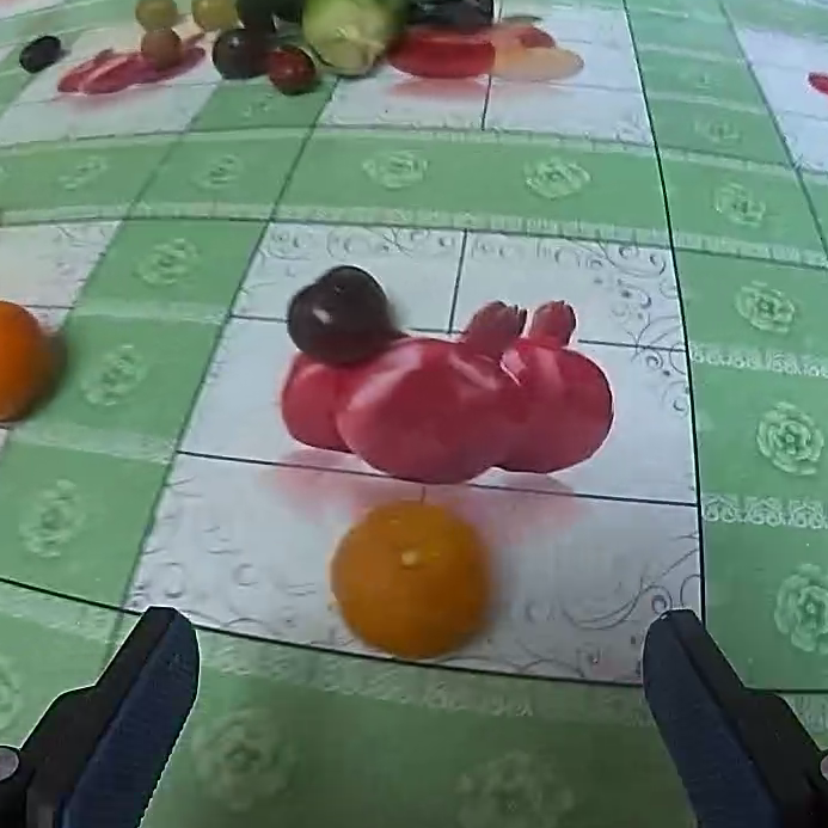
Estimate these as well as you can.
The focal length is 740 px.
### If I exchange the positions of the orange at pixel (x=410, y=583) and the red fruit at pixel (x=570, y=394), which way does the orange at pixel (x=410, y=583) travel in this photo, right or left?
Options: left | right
right

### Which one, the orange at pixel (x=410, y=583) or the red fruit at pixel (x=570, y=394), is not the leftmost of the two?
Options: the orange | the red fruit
the red fruit

